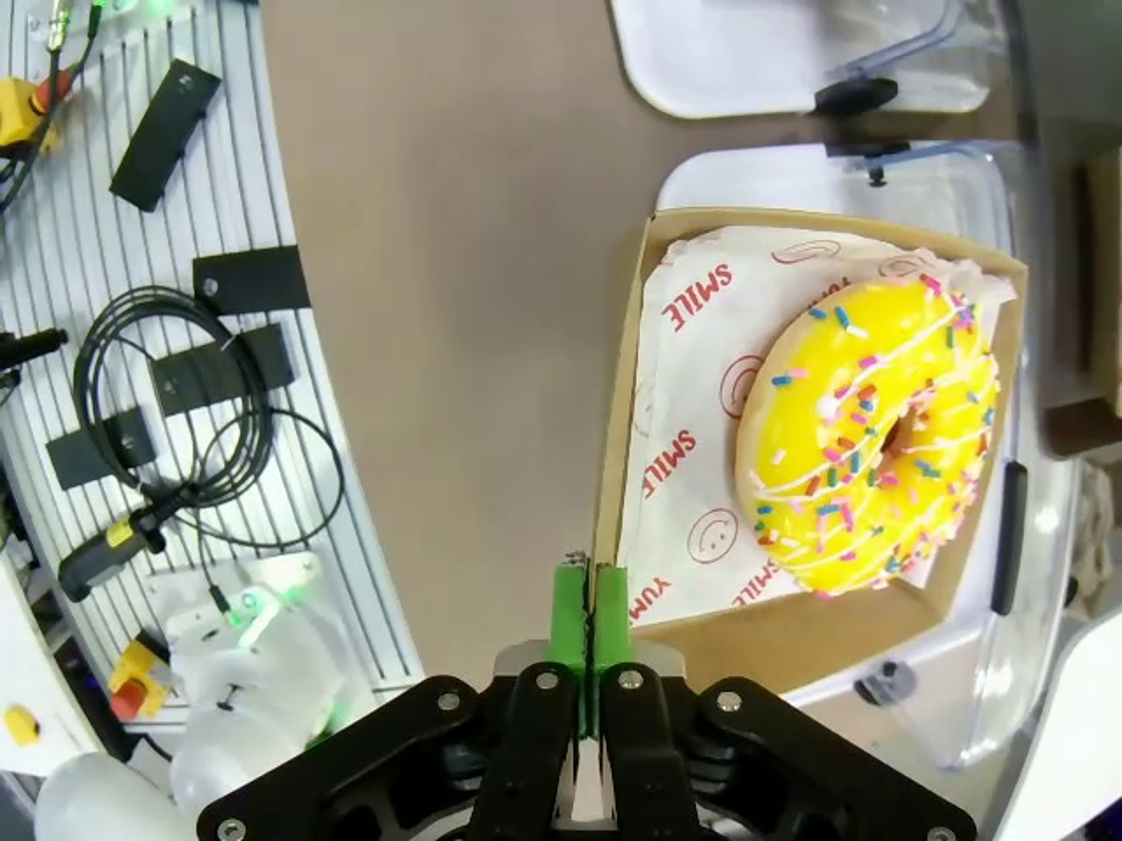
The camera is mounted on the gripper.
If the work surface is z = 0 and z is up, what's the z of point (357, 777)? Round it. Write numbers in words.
thirty-seven centimetres
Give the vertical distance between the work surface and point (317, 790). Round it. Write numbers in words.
thirty-seven centimetres
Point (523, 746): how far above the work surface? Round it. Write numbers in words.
thirty-six centimetres
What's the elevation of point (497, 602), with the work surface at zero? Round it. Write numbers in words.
zero centimetres
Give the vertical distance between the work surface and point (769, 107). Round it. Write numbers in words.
three centimetres
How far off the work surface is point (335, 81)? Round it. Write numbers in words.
zero centimetres
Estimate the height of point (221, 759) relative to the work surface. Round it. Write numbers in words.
eight centimetres
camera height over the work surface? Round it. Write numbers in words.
forty-three centimetres
